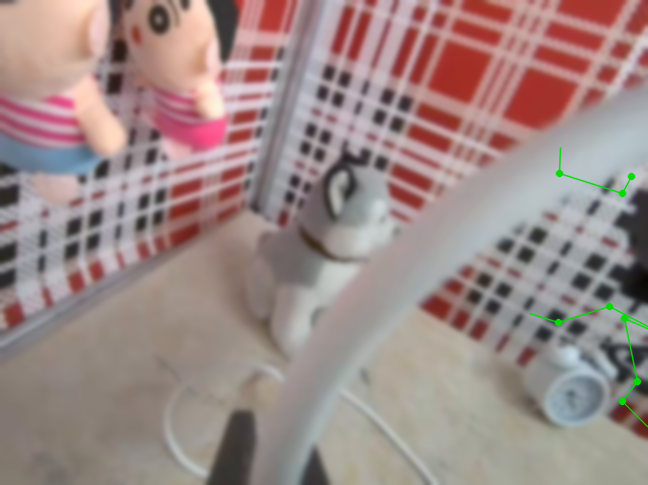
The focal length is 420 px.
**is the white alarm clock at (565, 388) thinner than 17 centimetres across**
Yes

